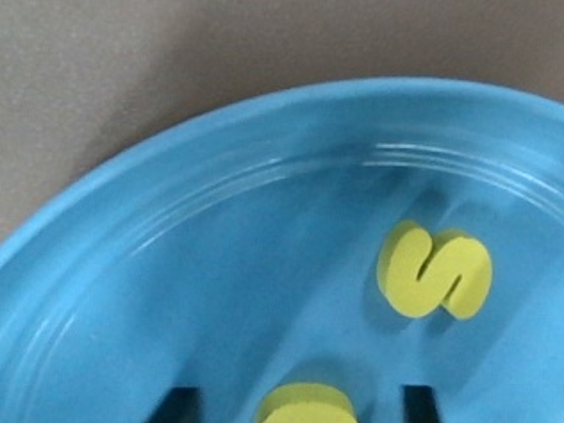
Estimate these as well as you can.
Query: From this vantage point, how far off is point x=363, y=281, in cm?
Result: The camera is 15.3 cm from point x=363, y=281.
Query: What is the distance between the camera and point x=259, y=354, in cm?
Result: I'd estimate 15.6 cm.
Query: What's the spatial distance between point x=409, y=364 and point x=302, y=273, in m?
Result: Straight line: 0.034 m.
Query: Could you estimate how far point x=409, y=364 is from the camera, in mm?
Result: Roughly 160 mm from the viewpoint.
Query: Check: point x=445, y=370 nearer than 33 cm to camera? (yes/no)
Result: Yes.
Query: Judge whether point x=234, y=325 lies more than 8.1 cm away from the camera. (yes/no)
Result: Yes.
